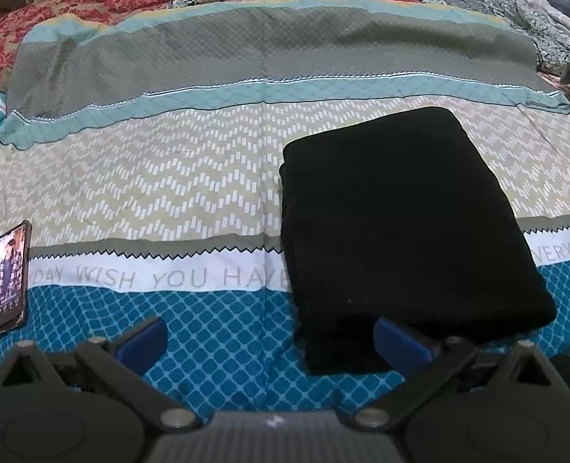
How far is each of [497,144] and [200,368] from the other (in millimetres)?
467

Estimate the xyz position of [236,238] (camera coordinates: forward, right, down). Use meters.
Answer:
(0.313, -0.046, 0.007)

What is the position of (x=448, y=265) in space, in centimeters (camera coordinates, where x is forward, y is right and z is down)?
(20.8, 11.3, 2.3)

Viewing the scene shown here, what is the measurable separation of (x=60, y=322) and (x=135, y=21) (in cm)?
74.7

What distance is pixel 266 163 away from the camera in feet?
1.278

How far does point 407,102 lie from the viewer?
1.574 ft

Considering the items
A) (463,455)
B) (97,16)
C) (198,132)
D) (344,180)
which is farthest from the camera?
(97,16)

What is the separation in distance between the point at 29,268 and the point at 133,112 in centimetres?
33.7

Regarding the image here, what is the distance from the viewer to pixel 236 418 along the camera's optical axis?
5.9 centimetres

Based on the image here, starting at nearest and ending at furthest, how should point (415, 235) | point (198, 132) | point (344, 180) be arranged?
point (415, 235) → point (344, 180) → point (198, 132)

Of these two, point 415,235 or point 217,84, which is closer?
point 415,235

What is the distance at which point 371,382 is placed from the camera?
0.695 feet

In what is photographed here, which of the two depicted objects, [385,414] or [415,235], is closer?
[385,414]

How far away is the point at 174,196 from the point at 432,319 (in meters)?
0.298

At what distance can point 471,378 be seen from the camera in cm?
8.1

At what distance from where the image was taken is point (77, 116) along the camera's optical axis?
1.799 feet

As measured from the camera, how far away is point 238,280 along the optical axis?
0.282 metres

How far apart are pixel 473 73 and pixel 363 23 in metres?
0.260

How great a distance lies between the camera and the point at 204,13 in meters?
0.615

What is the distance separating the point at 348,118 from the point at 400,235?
11.26 inches

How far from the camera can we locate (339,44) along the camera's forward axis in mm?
618

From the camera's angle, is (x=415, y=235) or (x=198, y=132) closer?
(x=415, y=235)

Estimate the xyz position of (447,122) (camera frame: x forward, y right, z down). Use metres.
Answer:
(0.292, 0.164, -0.112)
